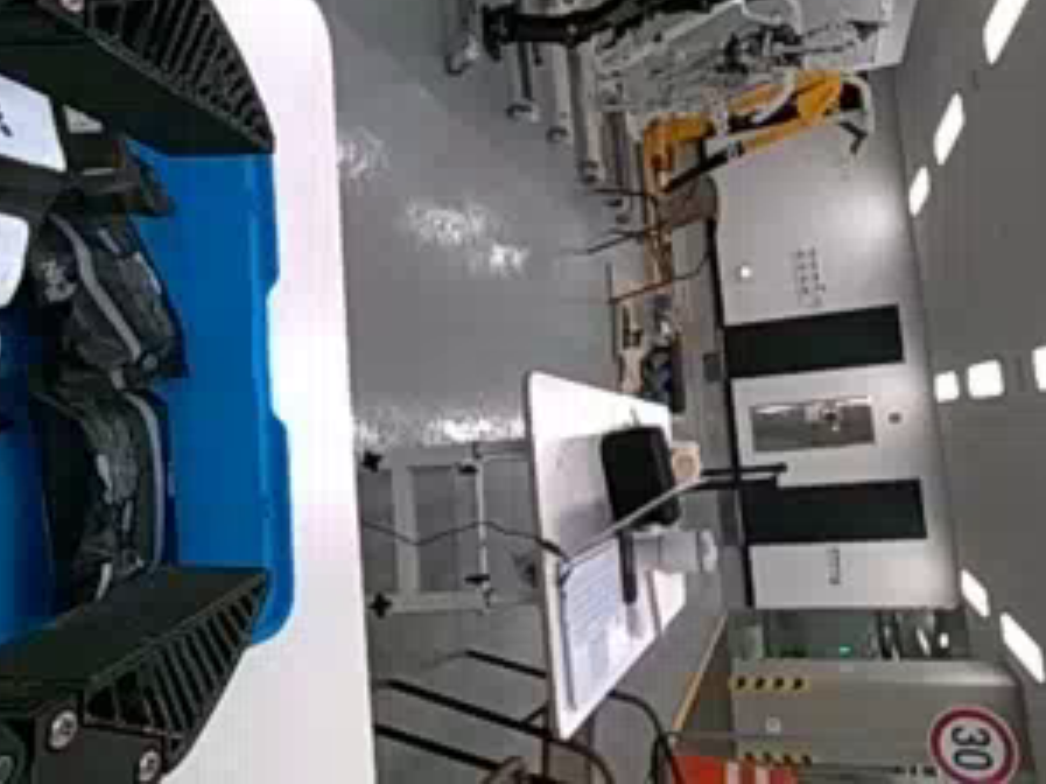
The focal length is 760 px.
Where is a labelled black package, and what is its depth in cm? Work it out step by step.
Pixel: (106, 432)
Edges: (43, 497), (169, 489)
Span in pixels = √((169 - 43)² + (497 - 489)²) = 126 px
Real span ≈ 5.9 cm
Depth = focal length × real span / span in pixels = 760 × 5.9 / 126 = 35.6 cm
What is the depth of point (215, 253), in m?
0.44
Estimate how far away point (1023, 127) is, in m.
5.04
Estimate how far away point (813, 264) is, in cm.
844.8
